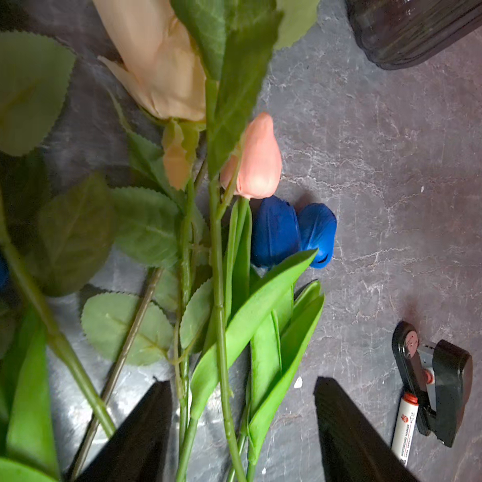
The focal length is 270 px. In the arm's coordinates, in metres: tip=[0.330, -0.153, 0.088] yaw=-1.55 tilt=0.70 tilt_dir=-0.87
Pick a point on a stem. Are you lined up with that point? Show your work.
Stem: pixel (119, 364)
Going straight down, the gripper lands at: (181, 333)
Offset right in the picture ≈ -0.030 m
Offset up in the picture ≈ -0.012 m
Picture right, in the arm's axes = (cos(yaw), sin(yaw)) = (cos(-1.55), sin(-1.55)) = (0.021, -1.000)
Picture up, in the arm's axes = (-sin(yaw), cos(yaw)) = (1.000, 0.021)
Move = offset right * picture right + offset up * picture up = -0.030 * (0.021, -1.000) + (-0.012) * (1.000, 0.021) = (-0.013, 0.030) m
Goal = tip + move = (0.330, -0.153) + (-0.013, 0.030) = (0.317, -0.123) m
Distance to move = sqrt((-0.013)^2 + 0.030^2) = 0.033 m
Lined up (within 0.02 m)? 0.033 >= 0.02, so no
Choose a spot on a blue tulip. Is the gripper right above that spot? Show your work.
Blue tulip: pixel (317, 223)
Going straight down, the gripper lands at: (181, 333)
Offset right in the picture ≈ 0.090 m
Offset up in the picture ≈ 0.056 m
Picture right, in the arm's axes = (cos(yaw), sin(yaw)) = (cos(-1.55), sin(-1.55)) = (0.021, -1.000)
Picture up, in the arm's axes = (-sin(yaw), cos(yaw)) = (1.000, 0.021)
Move = offset right * picture right + offset up * picture up = 0.090 * (0.021, -1.000) + 0.056 * (1.000, 0.021) = (0.058, -0.089) m
Goal = tip + move = (0.330, -0.153) + (0.058, -0.089) = (0.388, -0.242) m
Distance to move = sqrt(0.058^2 + (-0.089)^2) = 0.106 m
Lined up (within 0.02 m)? 0.106 >= 0.02, so no
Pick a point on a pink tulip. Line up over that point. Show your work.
Pink tulip: pixel (261, 156)
Going straight down, the gripper lands at: (181, 333)
Offset right in the picture ≈ 0.039 m
Offset up in the picture ≈ 0.090 m
Picture right, in the arm's axes = (cos(yaw), sin(yaw)) = (cos(-1.55), sin(-1.55)) = (0.021, -1.000)
Picture up, in the arm's axes = (-sin(yaw), cos(yaw)) = (1.000, 0.021)
Move = offset right * picture right + offset up * picture up = 0.039 * (0.021, -1.000) + 0.090 * (1.000, 0.021) = (0.091, -0.037) m
Goal = tip + move = (0.330, -0.153) + (0.091, -0.037) = (0.421, -0.190) m
Distance to move = sqrt(0.091^2 + (-0.037)^2) = 0.098 m
Lined up before the move (within 0.02 m)? 0.098 >= 0.02, so no
